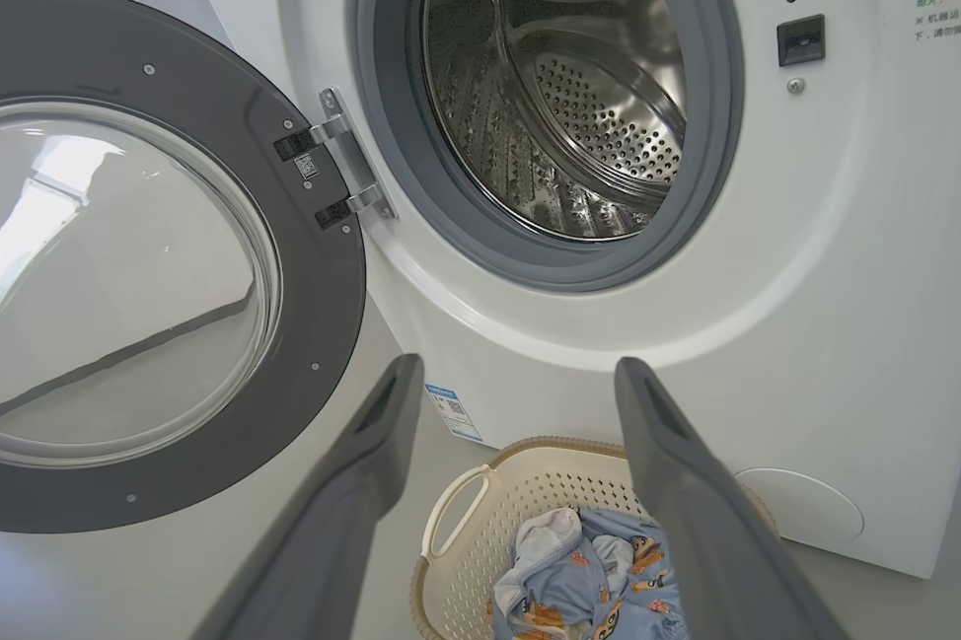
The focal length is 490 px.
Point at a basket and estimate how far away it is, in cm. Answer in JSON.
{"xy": [504, 488], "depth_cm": 50.8}
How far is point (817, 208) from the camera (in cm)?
27.5
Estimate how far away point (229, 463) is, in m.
0.475
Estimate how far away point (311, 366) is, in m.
0.493
